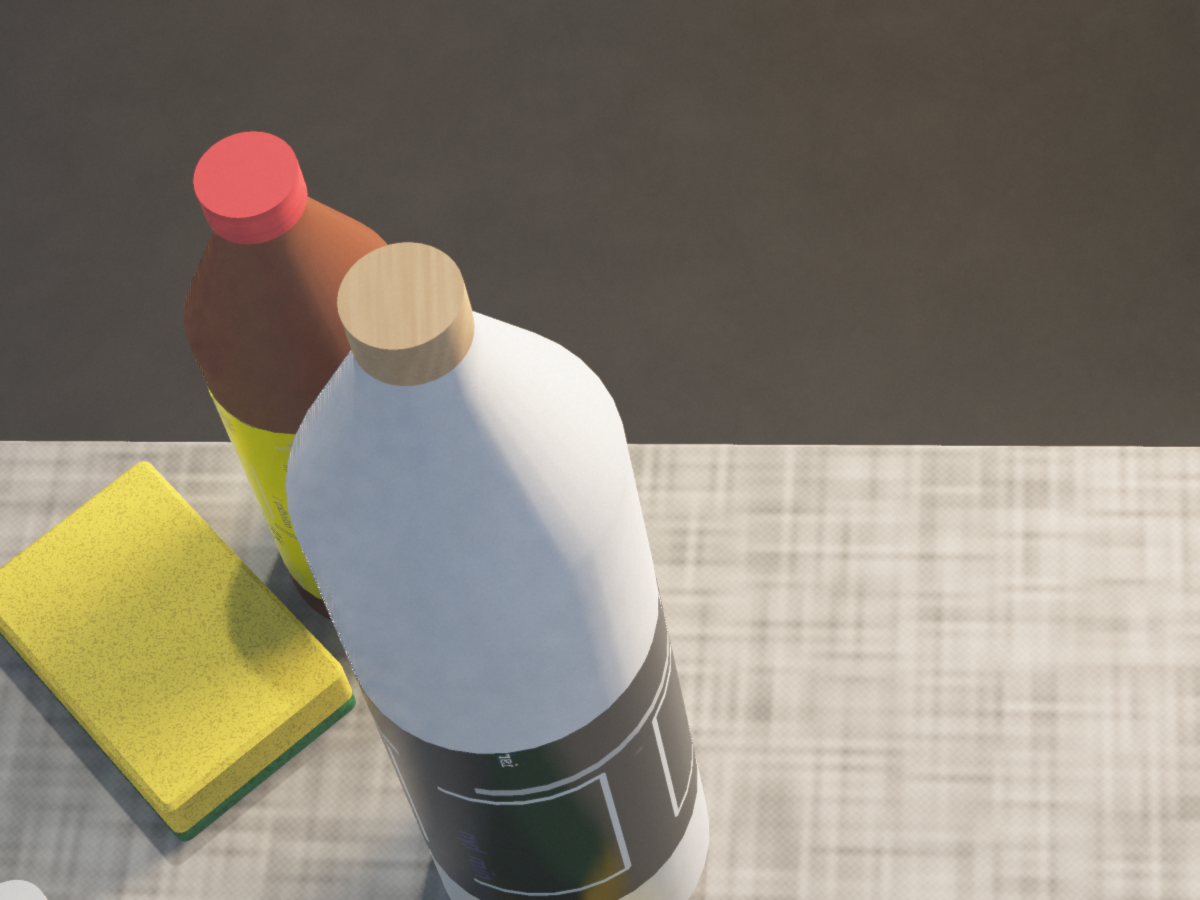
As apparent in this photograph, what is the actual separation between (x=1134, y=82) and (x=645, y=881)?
4.170ft

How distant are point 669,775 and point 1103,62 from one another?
4.256ft

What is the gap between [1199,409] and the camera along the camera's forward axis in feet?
6.322

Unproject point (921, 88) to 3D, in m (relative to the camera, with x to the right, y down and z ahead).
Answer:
(0.224, -0.251, 2.086)

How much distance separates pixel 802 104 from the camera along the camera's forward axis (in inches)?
82.34

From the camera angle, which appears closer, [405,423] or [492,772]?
[405,423]

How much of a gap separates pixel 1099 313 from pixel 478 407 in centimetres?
130.9

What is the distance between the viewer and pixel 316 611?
1.017m

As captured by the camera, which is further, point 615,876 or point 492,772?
point 615,876

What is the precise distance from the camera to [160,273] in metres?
2.084

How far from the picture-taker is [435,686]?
2.549 feet

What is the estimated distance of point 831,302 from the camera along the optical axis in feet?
6.573

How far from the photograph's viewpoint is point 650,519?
102.0cm

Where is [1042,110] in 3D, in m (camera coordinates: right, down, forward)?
(0.304, -0.234, 2.064)

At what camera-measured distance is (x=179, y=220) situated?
6.908ft

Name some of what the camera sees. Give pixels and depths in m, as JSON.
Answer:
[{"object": "bottle", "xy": [497, 595], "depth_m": 0.740}]

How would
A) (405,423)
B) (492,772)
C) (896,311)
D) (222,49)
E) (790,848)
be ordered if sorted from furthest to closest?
(222,49), (896,311), (790,848), (492,772), (405,423)

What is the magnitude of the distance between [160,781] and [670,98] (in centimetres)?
121.5
